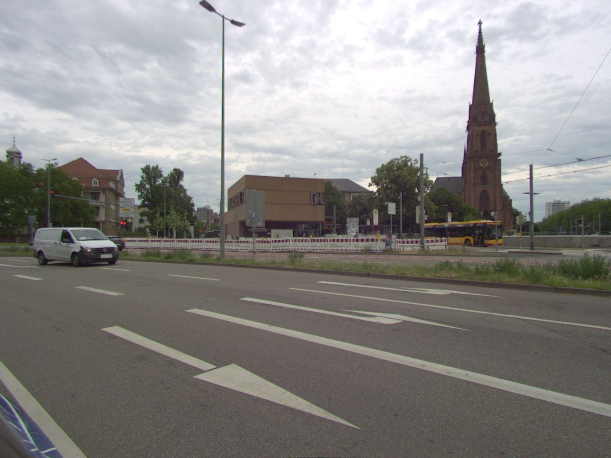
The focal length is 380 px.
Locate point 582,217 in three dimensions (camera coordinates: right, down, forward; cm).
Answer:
(2773, -110, 3701)

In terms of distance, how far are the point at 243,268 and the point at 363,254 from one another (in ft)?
40.4

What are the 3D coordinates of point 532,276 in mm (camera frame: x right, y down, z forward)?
(5712, 1171, 9353)

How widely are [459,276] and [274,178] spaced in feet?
107

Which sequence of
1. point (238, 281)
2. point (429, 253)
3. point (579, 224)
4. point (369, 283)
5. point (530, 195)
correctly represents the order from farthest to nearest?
point (579, 224)
point (530, 195)
point (429, 253)
point (238, 281)
point (369, 283)

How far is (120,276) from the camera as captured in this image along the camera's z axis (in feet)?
46.6

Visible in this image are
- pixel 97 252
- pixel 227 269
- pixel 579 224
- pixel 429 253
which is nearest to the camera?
pixel 227 269

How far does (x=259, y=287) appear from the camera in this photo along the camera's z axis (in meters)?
10.0

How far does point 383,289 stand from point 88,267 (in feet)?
50.5

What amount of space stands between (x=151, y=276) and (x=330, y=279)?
262 inches

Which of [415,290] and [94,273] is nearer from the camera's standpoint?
[415,290]

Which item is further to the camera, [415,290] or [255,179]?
[255,179]

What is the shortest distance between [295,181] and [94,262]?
85.0 ft

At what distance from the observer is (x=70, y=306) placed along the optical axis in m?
8.33

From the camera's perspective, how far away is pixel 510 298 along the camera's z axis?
7.72m

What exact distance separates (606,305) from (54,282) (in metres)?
15.0

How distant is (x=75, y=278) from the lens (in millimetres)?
14144

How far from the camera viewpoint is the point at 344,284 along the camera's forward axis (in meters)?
10.2

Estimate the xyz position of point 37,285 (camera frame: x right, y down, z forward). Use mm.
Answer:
(-8273, 1701, 12133)

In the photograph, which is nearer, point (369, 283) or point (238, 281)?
point (369, 283)

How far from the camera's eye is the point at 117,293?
32.4 feet

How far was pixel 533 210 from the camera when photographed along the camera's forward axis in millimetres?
31423

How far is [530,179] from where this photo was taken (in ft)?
103
